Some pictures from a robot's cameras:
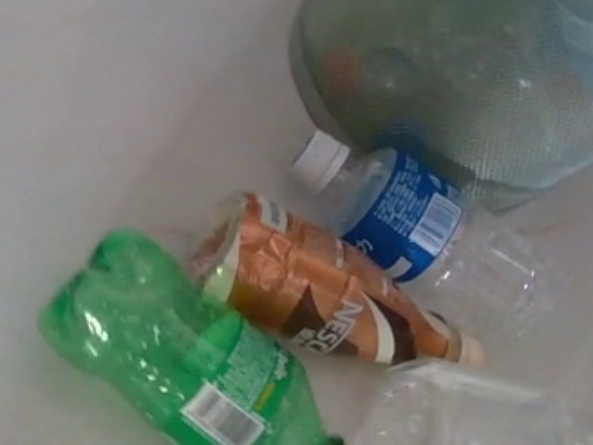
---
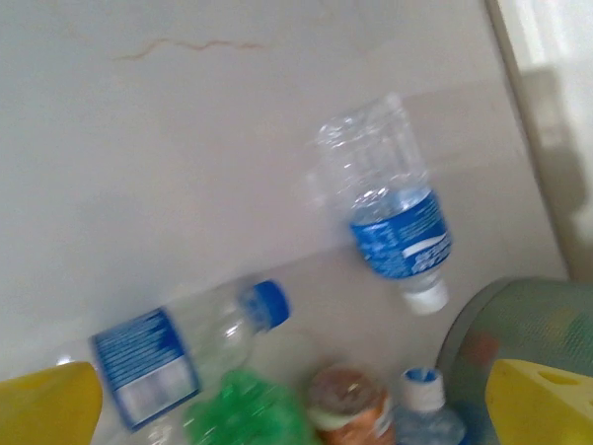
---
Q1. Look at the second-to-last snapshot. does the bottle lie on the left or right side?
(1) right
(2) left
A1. 2

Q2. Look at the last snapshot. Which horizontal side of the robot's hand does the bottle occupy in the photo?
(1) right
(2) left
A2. 1

